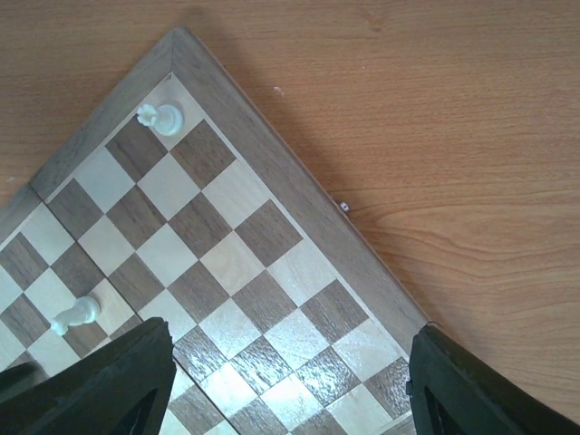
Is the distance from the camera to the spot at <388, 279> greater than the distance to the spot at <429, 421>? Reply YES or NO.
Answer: YES
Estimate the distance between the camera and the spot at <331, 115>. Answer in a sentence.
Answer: The camera depth at the spot at <331, 115> is 22.2 cm.
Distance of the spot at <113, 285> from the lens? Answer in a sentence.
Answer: The camera is separated from the spot at <113, 285> by 23.1 cm.
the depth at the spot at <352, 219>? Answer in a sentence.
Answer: The spot at <352, 219> has a depth from the camera of 22.9 cm.
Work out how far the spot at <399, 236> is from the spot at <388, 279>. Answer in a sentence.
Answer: Measured point to point, the spot at <399, 236> and the spot at <388, 279> are 3.3 cm apart.
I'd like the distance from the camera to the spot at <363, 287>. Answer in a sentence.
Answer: From the lens, the spot at <363, 287> is about 20.9 cm away.
